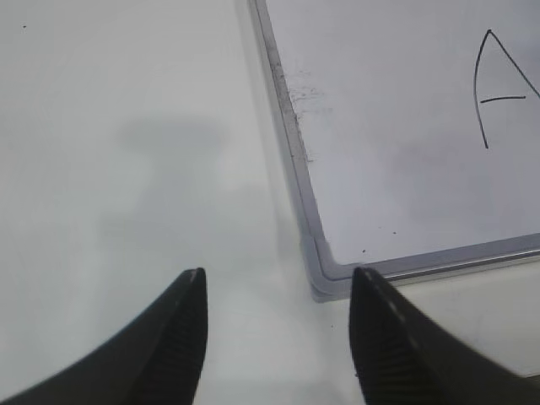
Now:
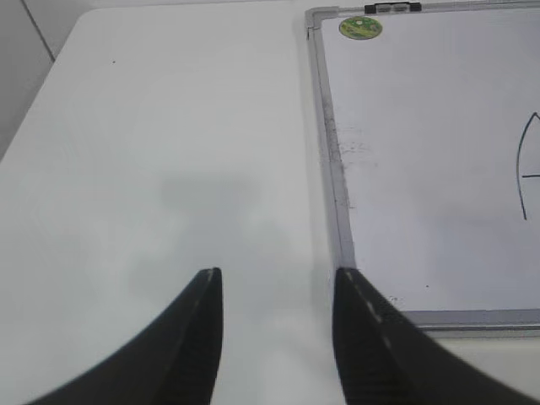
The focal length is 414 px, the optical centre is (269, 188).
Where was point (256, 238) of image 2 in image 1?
[214, 208]
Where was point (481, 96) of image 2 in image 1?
[433, 18]
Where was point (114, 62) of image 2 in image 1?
[26, 26]
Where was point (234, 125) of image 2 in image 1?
[173, 84]
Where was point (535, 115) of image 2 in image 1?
[489, 32]
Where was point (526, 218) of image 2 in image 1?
[487, 147]
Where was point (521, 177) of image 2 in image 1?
[480, 103]
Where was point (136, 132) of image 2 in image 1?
[64, 107]
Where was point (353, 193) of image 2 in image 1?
[309, 145]
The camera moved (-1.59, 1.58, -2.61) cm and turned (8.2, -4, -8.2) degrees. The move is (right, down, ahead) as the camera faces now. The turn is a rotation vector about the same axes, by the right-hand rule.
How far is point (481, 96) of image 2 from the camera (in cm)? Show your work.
Same point in image 1: (433, 18)
Lens distortion: small
Without the rotation = (433, 18) rotated by (-8.2, 4, 8.2) degrees = (478, 106)
Shift in y = 106 - 96 = 10 px
Pixels from centre = 106 - 188 = -82 px
Depth = (focal length * move down - pixels from centre * move ahead) / shift = (414 * 1.58 - (-82) * (-2.61)) / 10 = (654.12 - 214.02) / 10 = 440.1 / 10 = 44.0 cm
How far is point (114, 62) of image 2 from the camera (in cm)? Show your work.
Same point in image 1: (26, 26)
Lens distortion: small
Without the rotation = (26, 26) rotated by (-8.2, 4, 8.2) degrees = (93, 67)
Shift in x = 93 - 114 = -21 px
Pixels from centre = 93 - 269 = -176 px
Depth = (focal length * move right - pixels from centre * move ahead) / shift = (414 * (-1.59) - (-176) * (-2.61)) / (-21) = (-658.26 - 459.36) / (-21) = -1117.62 / (-21) = 53.2 cm
